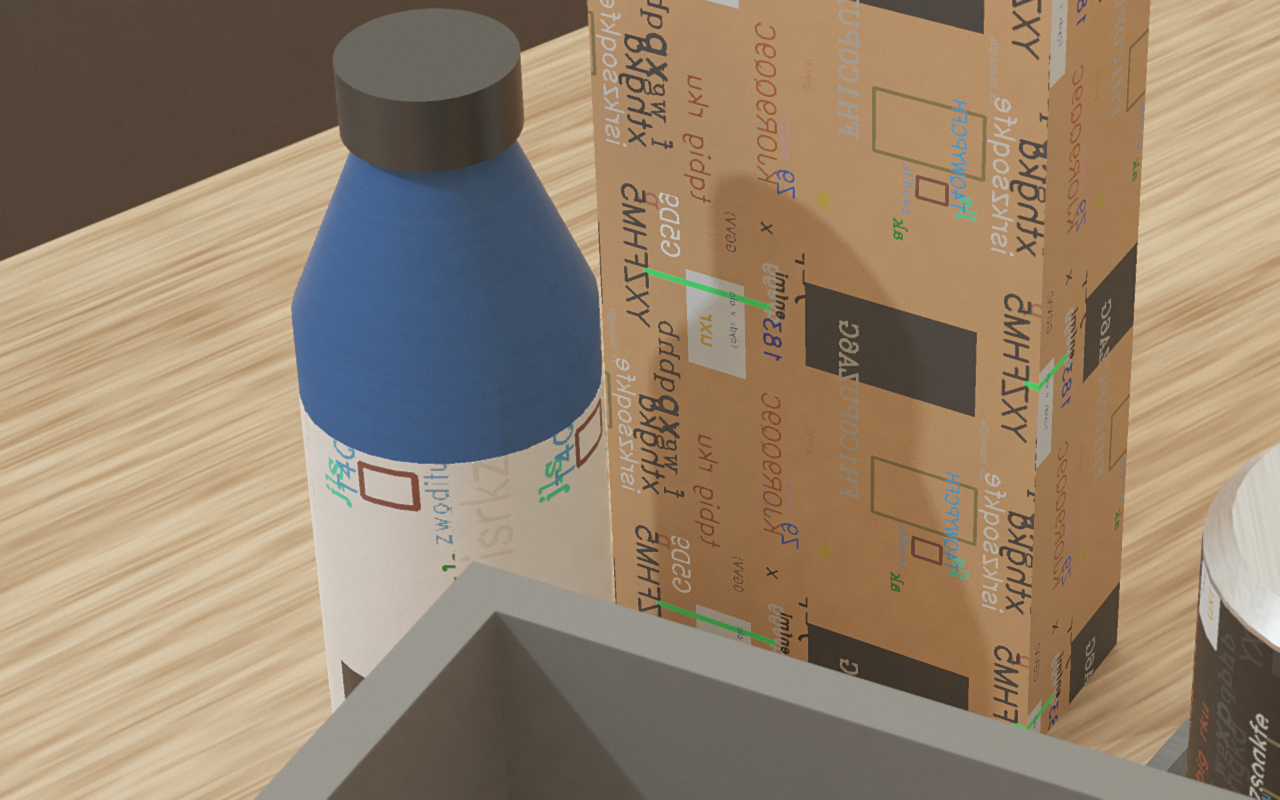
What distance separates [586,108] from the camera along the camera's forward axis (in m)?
0.879

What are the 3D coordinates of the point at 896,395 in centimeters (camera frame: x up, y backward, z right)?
(0.1, -64.8, 4.5)

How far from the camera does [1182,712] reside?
0.689 m

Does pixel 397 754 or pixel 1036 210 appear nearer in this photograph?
pixel 397 754

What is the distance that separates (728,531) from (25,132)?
328 millimetres

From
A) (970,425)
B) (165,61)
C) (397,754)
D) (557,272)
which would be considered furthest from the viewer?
(165,61)

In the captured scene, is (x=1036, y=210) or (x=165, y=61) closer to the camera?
(x=1036, y=210)

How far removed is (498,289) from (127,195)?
1.321ft

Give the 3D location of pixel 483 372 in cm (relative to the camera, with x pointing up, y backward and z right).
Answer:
(0.4, -59.6, -2.5)

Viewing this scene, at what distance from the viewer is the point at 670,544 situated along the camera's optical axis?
698 mm

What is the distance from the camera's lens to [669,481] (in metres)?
0.689

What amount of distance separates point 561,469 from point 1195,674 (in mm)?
120

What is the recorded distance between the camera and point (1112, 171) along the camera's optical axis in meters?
0.632

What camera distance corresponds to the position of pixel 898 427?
2.139 ft

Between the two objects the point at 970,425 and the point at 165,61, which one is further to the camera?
the point at 165,61

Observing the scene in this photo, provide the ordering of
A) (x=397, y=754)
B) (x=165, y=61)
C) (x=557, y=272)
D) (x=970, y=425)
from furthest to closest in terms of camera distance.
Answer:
(x=165, y=61) → (x=970, y=425) → (x=557, y=272) → (x=397, y=754)

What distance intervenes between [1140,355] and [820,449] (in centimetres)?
14.3

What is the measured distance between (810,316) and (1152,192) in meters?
0.211

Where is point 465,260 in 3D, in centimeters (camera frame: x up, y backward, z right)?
(2.2, -59.2, -2.8)

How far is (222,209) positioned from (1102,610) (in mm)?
253

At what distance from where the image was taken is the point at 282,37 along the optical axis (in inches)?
38.90

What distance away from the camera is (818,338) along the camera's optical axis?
0.651 metres

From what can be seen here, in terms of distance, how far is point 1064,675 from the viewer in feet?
2.243
